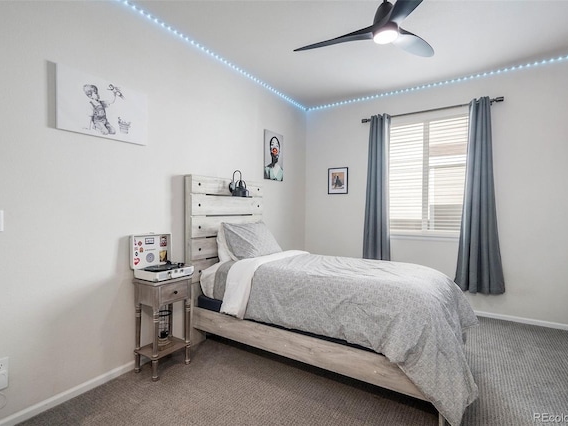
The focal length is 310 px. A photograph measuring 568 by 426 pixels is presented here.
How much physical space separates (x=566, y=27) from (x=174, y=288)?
149 inches

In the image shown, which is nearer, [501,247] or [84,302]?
[84,302]

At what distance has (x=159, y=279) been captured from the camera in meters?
2.17

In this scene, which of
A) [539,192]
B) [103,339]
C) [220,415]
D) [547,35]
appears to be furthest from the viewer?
[539,192]

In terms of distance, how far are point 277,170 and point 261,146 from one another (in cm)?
42

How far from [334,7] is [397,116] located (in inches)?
80.6

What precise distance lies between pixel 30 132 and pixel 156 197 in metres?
0.92

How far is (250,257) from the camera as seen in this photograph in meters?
2.75

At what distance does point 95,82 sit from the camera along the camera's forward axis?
2084mm

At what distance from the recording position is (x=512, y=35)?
2702mm

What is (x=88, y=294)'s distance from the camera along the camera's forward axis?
2.06 m

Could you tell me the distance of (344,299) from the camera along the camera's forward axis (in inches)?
78.6

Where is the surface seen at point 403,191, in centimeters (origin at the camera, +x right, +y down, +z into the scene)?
(153, -28, 401)

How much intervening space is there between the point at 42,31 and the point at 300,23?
1.77 m

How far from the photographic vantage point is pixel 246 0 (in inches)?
87.7

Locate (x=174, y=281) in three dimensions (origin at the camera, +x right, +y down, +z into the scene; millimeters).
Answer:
(-807, 505, 2260)

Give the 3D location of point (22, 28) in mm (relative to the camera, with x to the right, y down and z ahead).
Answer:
(-1499, -1057, 1741)

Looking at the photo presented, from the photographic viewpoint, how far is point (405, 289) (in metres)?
1.87

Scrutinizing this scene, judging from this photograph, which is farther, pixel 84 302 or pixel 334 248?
pixel 334 248

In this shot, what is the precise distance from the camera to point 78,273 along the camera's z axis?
2.01 m

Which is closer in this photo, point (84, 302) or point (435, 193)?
point (84, 302)

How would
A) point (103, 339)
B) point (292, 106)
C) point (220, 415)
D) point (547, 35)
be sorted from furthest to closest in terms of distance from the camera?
point (292, 106) → point (547, 35) → point (103, 339) → point (220, 415)

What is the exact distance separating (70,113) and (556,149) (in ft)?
14.2
